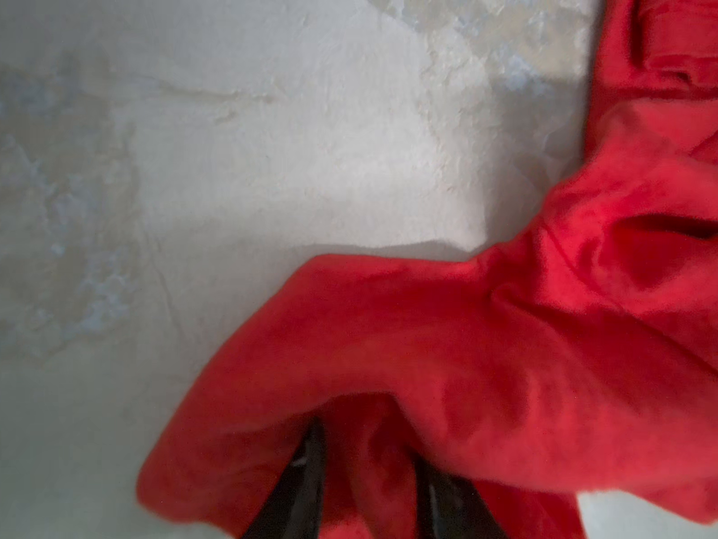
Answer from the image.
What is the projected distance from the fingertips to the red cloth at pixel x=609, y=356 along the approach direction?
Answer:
Approx. 0.005 meters
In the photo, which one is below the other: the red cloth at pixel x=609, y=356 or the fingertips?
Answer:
The fingertips
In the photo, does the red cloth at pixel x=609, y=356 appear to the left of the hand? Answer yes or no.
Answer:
No
